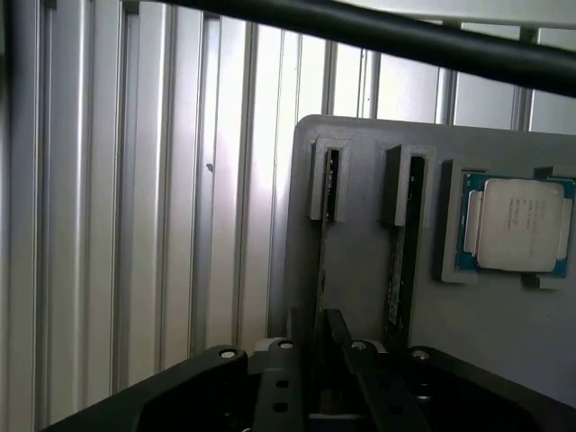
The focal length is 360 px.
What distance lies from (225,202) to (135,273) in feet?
0.194

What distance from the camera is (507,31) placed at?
0.176 meters

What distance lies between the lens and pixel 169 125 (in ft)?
0.584

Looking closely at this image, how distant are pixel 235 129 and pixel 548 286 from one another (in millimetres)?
169

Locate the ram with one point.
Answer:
(321,270)

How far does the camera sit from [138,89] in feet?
0.577

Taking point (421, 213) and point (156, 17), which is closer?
point (421, 213)

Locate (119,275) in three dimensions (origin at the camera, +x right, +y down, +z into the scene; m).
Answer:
(-0.087, 0.029, 0.182)

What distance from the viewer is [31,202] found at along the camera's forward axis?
178 millimetres

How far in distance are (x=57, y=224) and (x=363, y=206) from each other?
155mm

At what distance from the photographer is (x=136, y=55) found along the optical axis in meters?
0.177

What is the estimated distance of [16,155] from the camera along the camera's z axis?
176 mm

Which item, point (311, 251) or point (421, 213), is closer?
point (421, 213)

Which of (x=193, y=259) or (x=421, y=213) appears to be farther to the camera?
(x=193, y=259)

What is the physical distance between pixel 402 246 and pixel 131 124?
0.475ft

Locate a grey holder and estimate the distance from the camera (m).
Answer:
(359, 261), 0.174 m

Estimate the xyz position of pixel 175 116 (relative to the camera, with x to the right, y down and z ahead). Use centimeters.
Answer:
(-5.6, -5.2, 17.8)

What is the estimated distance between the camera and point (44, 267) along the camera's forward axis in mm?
180

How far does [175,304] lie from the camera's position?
18.3 centimetres
